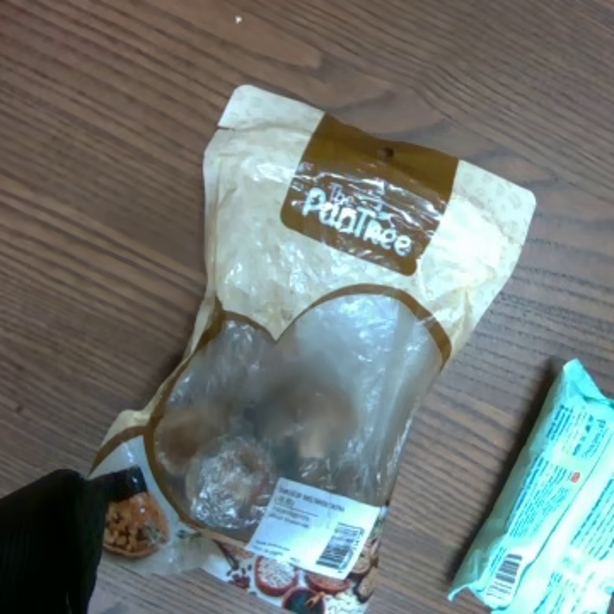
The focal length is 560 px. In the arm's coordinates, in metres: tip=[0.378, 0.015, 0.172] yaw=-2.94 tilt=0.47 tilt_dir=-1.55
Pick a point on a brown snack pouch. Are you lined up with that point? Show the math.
Brown snack pouch: at (341, 292)
Spot straight below the gripper: (326, 387)
Offset right in the image ≈ 0.006 m
Offset up in the image ≈ 0.042 m
Image right, in the arm's axes = (cos(yaw), sin(yaw)) = (cos(-2.94), sin(-2.94)) = (-0.980, -0.200)
Image up, in the arm's axes = (-sin(yaw), cos(yaw)) = (0.200, -0.980)
Move = offset right · image right + offset up · image up = 0.006 · (-0.980, -0.200) + 0.042 · (0.200, -0.980) = (0.003, -0.042) m
Goal = tip + move = (0.378, 0.015) + (0.003, -0.042) = (0.381, -0.027) m
Length of the move = √(0.003² + (-0.042)²) = 0.042 m
Lined up (within 0.02 m)? 0.042 ≥ 0.02, so no
